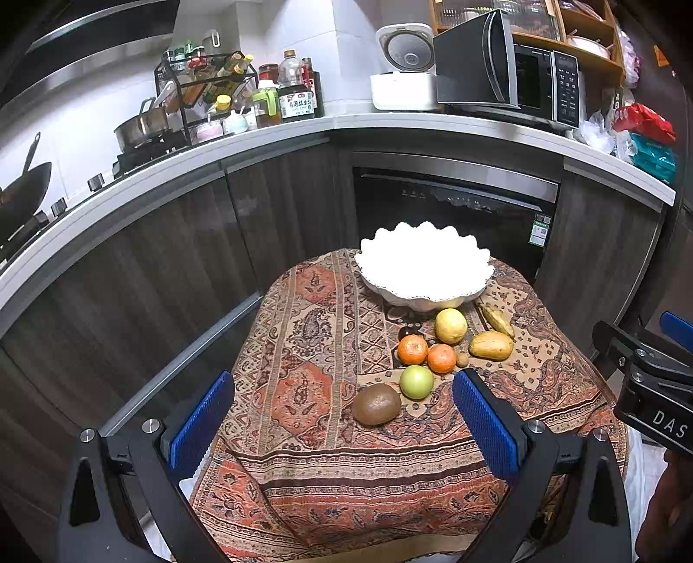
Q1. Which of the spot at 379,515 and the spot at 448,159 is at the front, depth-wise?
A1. The spot at 379,515.

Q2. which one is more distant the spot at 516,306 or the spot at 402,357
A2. The spot at 516,306.

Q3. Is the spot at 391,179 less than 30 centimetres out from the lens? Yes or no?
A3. No.

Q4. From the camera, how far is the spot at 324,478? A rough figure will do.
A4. 27 centimetres.

